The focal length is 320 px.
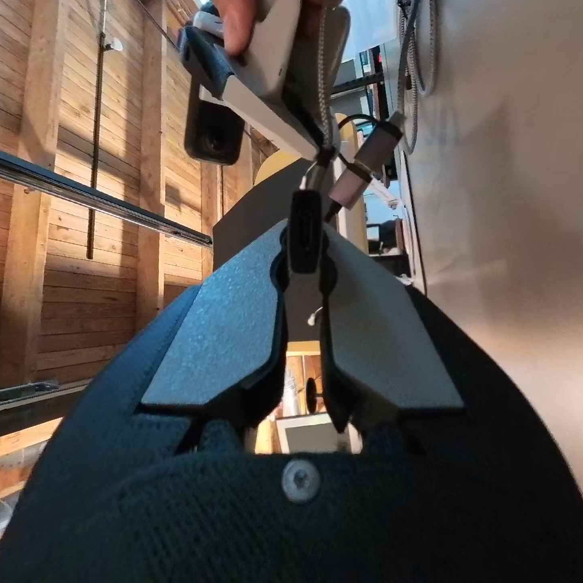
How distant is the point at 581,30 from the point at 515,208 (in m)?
0.052

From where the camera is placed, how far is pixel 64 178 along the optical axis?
238.0 cm

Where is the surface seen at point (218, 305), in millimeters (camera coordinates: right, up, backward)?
(-19, -3, -90)

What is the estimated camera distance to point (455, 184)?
173mm

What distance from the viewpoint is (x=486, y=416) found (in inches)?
2.52

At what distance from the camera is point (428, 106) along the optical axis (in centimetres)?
21.6

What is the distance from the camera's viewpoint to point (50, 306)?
8.905ft

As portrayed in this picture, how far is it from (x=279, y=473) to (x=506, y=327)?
0.362 feet

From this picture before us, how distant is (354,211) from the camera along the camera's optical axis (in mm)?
399

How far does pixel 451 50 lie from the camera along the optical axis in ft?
0.449

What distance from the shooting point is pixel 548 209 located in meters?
0.077

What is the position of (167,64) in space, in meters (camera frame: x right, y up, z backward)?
(-1.684, 3.142, -4.176)

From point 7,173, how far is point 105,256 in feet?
4.073

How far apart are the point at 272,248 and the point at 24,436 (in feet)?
7.862

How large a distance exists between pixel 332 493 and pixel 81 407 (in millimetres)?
51

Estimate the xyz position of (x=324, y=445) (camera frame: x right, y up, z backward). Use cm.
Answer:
(9.0, -38.2, -87.6)

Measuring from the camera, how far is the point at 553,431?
9.7 cm

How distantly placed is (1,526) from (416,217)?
7.446ft
